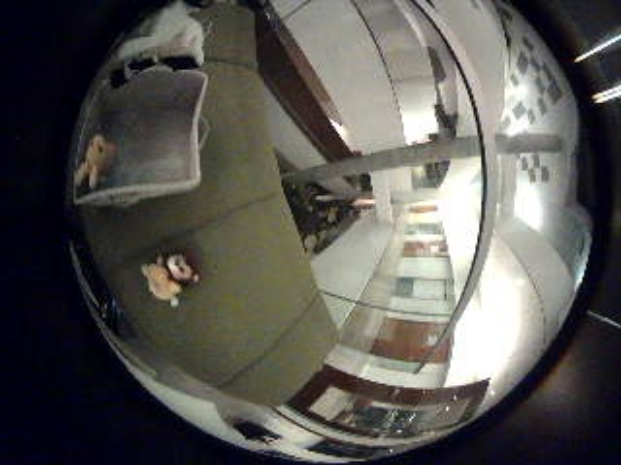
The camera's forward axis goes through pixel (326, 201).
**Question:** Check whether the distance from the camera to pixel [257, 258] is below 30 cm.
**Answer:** no

